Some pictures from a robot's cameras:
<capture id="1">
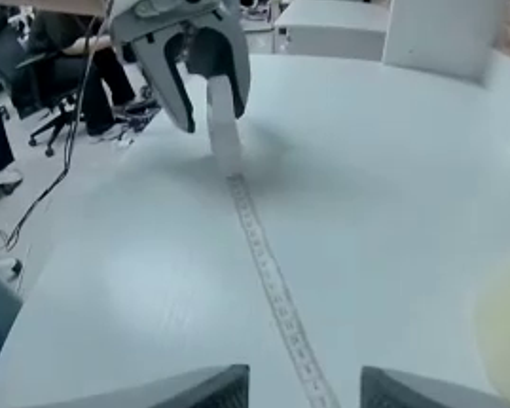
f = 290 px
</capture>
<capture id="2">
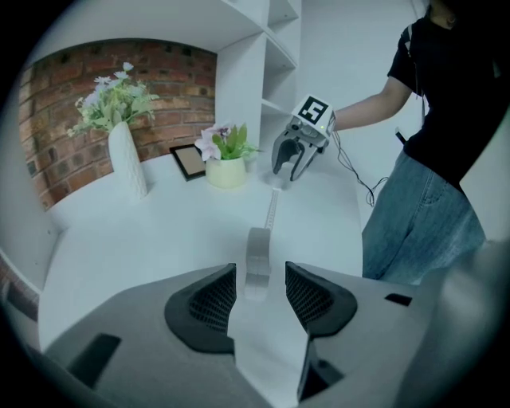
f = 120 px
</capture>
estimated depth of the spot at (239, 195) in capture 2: 30.7 cm
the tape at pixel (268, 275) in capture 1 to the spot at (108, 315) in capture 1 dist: 11.3 cm
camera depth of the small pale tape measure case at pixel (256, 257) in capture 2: 16.2 cm
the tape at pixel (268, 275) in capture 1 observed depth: 19.5 cm
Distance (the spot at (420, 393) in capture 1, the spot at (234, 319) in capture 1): 12.4 cm
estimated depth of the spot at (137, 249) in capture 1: 22.1 cm
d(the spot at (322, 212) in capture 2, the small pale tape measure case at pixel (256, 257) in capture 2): 19.3 cm
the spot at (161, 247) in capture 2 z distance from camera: 15.5 cm
